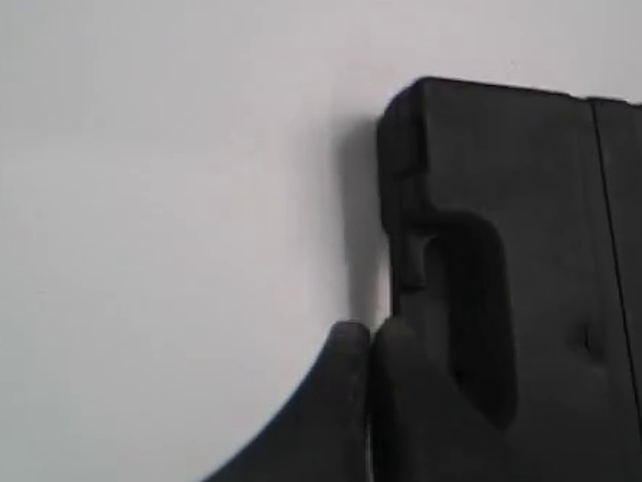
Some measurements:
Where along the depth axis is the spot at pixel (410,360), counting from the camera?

Somewhere near 10.1 cm.

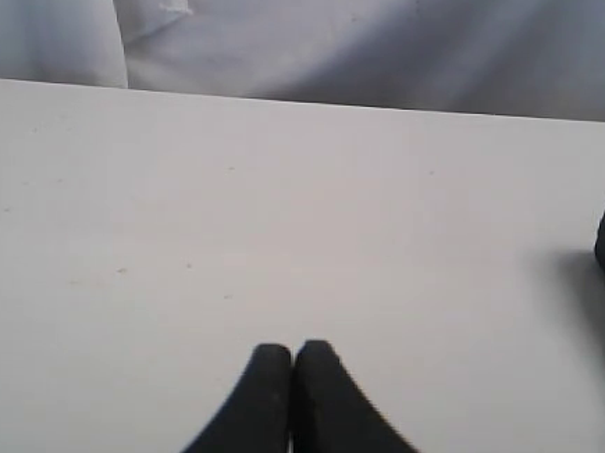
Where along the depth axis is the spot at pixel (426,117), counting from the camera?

Somewhere near 66.9 cm.

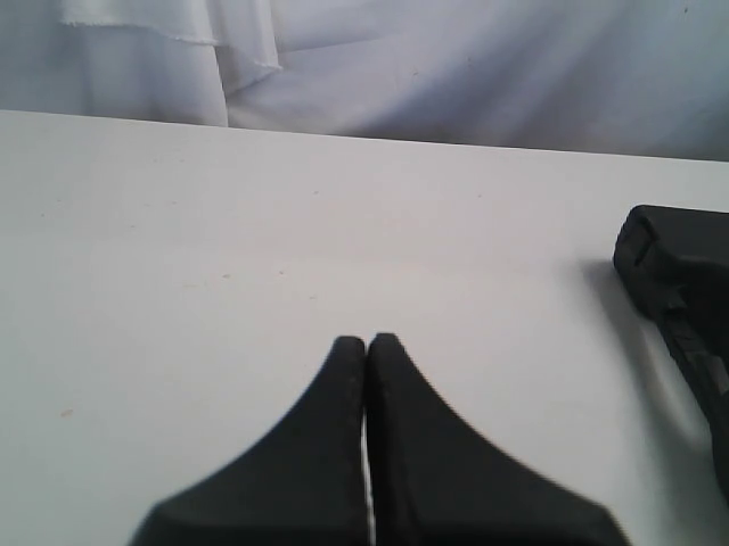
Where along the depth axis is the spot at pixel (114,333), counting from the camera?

Somewhere near 38.0 cm.

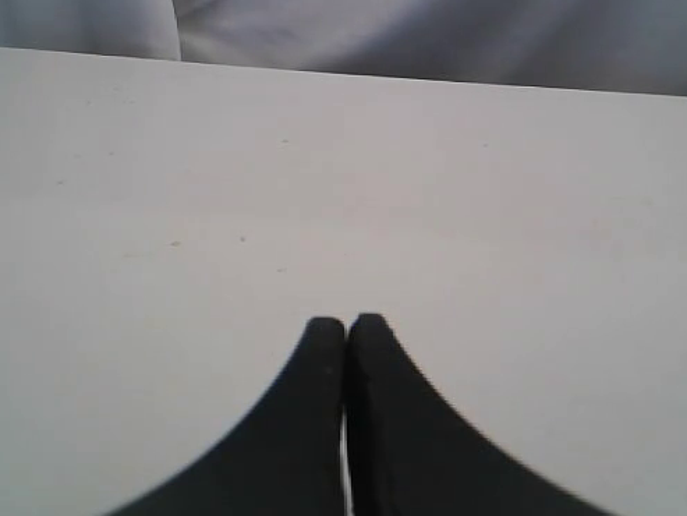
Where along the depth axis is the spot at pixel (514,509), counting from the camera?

Somewhere near 6.2 cm.

